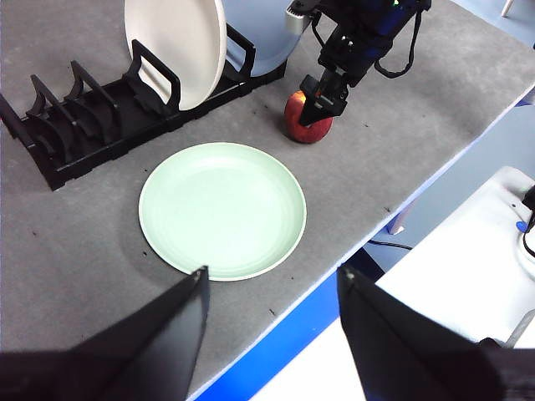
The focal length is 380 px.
measured depth of the green plate seen at [222, 208] (millimetres) ... 477
the green plate seen at [222, 208] measured width (millimetres) ... 200
depth of the rack seen at [92, 125] (millimetres) ... 508
camera-to-apple seen at [313, 133] distance (millimetres) ... 552
